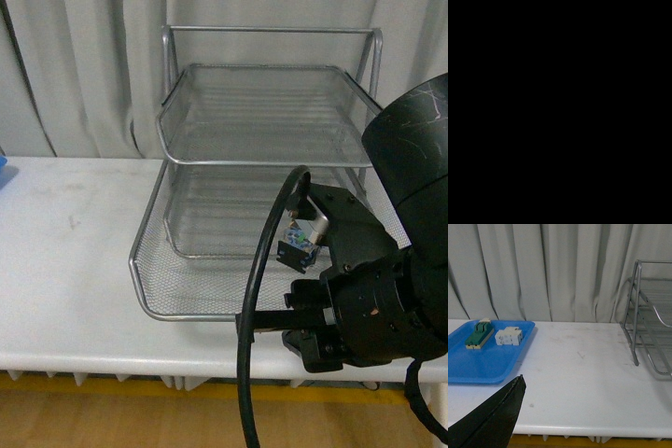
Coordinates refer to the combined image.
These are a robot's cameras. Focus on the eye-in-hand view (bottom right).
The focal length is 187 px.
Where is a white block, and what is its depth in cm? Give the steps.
Position in the image: (508, 336)
Endpoints: (494, 336), (522, 336)
Size in pixels = 522 − 494 = 28 px
Actual size ≈ 8.9 cm
Distance from the camera = focal length × actual size ÷ size in pixels = 187 × 8.9 ÷ 28 = 59.4 cm
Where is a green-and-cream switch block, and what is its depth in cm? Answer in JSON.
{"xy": [479, 335], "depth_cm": 61.9}
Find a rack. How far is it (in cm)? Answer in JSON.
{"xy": [635, 312], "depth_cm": 54.5}
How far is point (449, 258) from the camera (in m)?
0.638
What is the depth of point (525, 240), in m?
0.590
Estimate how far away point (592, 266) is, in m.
0.629
